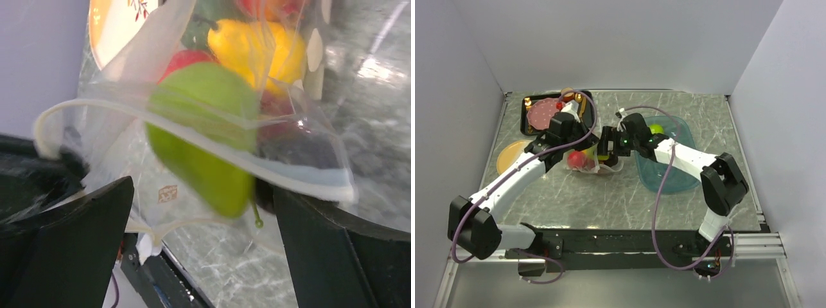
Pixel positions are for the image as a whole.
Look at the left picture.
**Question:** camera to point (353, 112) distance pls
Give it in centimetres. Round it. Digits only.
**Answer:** 21

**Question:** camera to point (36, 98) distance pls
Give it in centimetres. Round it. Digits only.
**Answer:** 54

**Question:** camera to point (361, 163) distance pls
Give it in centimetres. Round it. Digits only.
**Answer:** 21

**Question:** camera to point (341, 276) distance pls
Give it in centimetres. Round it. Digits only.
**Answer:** 7

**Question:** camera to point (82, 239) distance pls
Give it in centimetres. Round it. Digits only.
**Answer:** 9

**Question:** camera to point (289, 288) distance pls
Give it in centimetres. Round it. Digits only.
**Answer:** 27

